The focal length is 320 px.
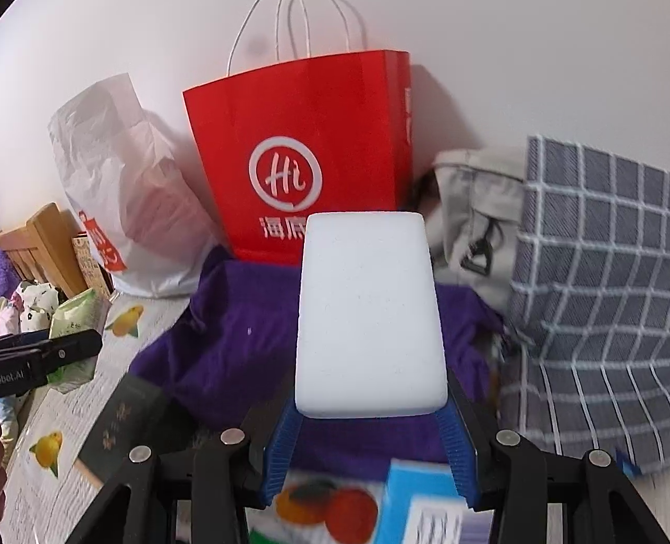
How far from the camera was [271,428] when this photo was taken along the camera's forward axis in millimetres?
77

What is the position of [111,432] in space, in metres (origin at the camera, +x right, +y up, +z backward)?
(-0.209, -0.138, -0.212)

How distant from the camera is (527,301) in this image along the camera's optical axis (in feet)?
0.783

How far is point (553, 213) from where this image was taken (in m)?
0.210

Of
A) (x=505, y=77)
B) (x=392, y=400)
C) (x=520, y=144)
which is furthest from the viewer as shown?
(x=520, y=144)

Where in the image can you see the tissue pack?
[77, 320]

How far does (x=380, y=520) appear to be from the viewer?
0.502 feet

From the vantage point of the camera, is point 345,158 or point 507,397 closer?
point 507,397

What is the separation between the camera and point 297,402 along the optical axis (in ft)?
0.327

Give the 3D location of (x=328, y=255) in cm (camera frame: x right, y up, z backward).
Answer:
(-0.3, 0.7, -12.9)

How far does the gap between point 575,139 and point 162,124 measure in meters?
0.624

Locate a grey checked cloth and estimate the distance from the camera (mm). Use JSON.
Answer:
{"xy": [609, 279], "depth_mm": 212}

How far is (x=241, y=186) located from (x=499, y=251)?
0.952ft

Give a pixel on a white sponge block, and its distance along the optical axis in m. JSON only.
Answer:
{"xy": [369, 315], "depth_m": 0.110}

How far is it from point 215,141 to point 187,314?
20.5cm

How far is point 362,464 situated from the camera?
204 mm

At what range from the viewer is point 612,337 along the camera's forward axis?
0.756 feet

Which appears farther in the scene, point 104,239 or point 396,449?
point 104,239

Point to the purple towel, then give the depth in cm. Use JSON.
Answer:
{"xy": [229, 346], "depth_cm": 35.3}

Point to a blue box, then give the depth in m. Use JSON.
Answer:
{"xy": [427, 539], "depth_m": 0.135}

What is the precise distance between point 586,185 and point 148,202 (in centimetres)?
46.8

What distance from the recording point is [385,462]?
7.92 inches

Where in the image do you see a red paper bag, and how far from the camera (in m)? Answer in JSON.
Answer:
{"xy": [307, 153], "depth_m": 0.303}
